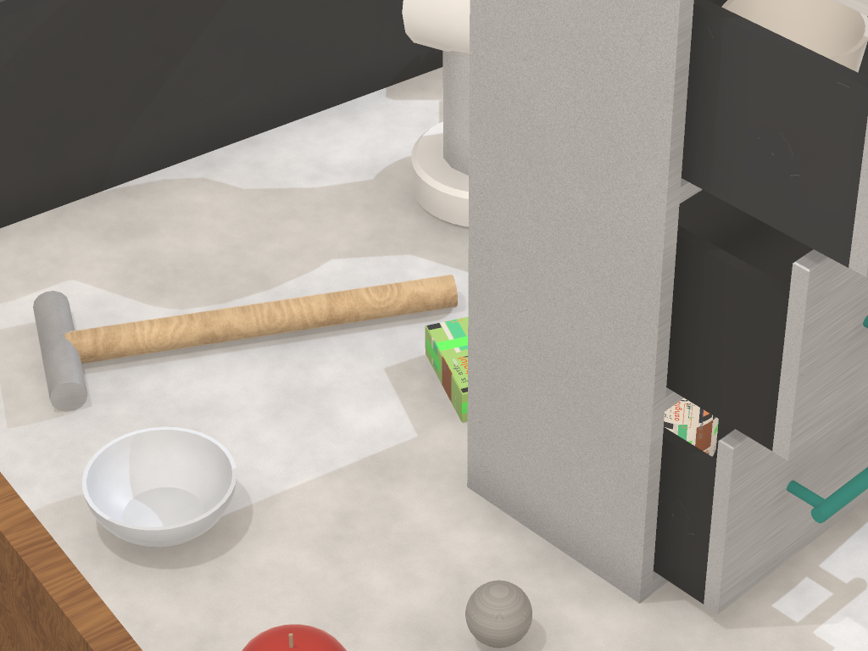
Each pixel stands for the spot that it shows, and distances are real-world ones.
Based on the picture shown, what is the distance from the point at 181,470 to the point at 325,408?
0.413 feet

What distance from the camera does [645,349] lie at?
4.842ft

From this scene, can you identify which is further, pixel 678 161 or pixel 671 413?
pixel 671 413

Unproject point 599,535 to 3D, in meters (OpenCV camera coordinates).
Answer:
(0.108, 0.137, 1.599)

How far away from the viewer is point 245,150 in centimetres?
201.4

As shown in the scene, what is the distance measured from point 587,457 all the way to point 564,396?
4.4cm

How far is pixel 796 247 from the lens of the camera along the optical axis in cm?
161.8

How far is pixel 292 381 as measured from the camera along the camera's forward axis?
1.780 meters

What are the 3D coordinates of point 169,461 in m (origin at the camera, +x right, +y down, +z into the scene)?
(-0.183, 0.094, 1.688)

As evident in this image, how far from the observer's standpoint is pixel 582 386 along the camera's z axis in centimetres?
153.9

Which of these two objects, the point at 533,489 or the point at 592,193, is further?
the point at 533,489

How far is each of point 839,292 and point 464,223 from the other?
1.847 feet

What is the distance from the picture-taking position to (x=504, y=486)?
5.432 feet

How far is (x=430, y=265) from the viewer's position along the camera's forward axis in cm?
189.0

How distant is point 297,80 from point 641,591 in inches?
24.57

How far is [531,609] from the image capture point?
1558 mm

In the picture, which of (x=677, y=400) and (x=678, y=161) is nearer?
(x=678, y=161)
